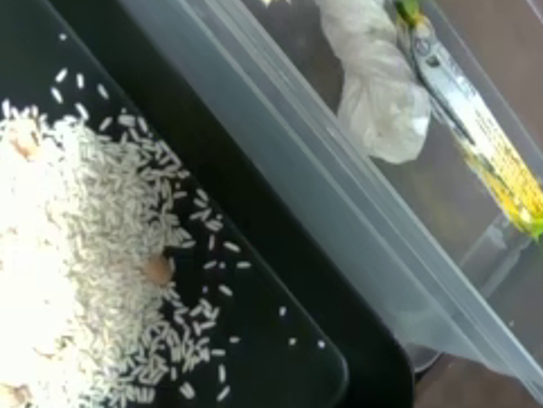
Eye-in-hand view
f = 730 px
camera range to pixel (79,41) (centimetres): 29.9
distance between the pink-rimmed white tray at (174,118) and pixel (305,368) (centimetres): pink-rimmed white tray not found
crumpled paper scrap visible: yes
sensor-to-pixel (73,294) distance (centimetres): 29.1
